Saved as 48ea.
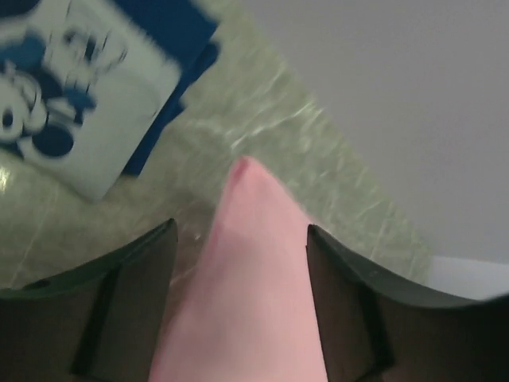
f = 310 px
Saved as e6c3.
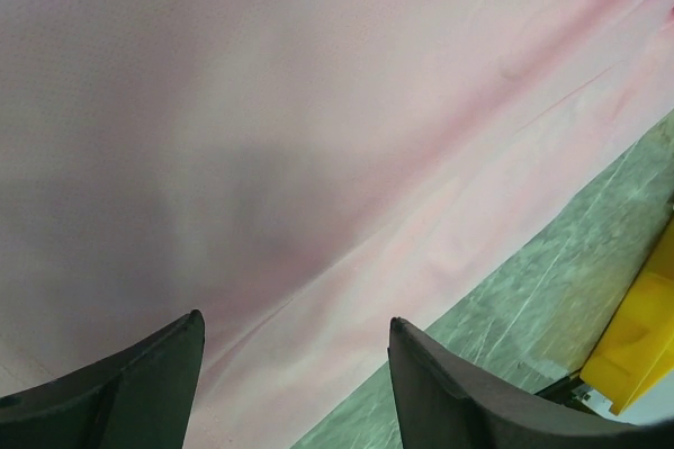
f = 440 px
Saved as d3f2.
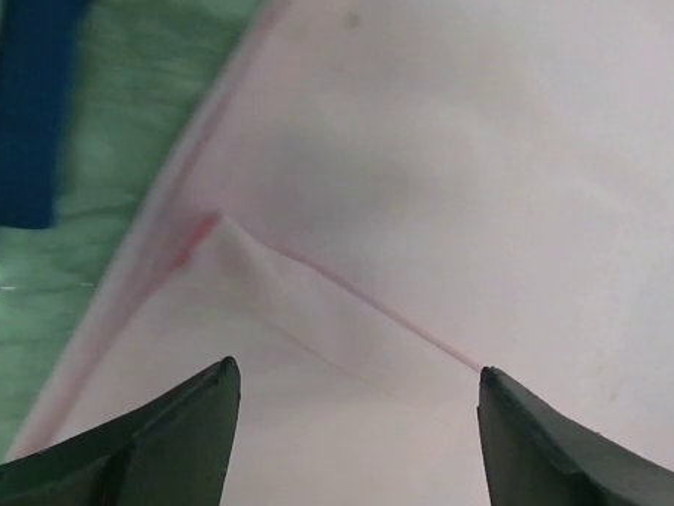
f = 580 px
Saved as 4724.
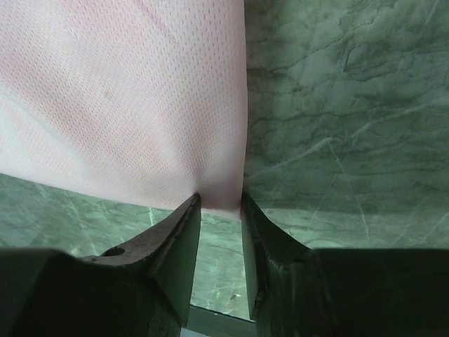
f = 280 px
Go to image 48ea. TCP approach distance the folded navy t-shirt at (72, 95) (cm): 11.9
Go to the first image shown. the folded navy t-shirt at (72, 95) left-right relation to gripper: left
